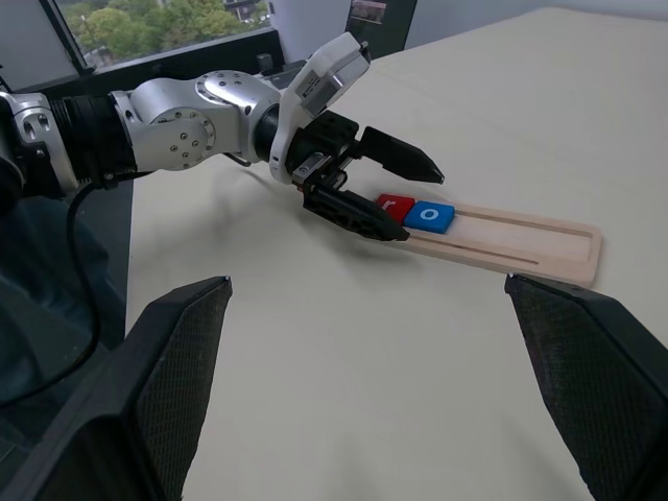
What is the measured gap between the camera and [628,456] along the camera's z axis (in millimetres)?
62

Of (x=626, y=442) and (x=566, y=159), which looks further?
(x=566, y=159)

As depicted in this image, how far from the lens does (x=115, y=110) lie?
29.2cm

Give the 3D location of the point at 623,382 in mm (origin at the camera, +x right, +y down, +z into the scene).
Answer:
(45, 21, 63)

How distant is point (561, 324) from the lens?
80 mm

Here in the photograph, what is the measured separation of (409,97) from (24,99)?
1.315 feet

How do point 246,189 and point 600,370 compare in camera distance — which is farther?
point 246,189

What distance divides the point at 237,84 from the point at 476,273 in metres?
0.23

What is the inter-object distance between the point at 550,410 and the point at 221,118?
29.6 centimetres

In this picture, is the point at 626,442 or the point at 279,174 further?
the point at 279,174

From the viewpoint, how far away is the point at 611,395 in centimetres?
6.6

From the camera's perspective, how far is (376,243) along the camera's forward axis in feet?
0.99

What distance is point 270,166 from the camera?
0.997ft

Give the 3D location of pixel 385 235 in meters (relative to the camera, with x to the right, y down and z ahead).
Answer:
(0.037, -0.010, 0.278)

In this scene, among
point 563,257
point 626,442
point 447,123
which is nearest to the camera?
point 626,442

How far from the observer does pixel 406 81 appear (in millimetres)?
561

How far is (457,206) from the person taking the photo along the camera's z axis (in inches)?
12.42

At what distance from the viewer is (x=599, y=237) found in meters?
0.26

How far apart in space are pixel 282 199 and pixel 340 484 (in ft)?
0.82

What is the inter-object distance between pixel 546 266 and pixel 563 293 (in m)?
0.19

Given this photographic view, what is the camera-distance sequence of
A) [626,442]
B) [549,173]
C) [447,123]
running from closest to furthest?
[626,442] < [549,173] < [447,123]

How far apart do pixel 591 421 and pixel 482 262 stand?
20.2 centimetres

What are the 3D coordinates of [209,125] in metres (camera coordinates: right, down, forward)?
(-0.092, -0.095, 0.311)
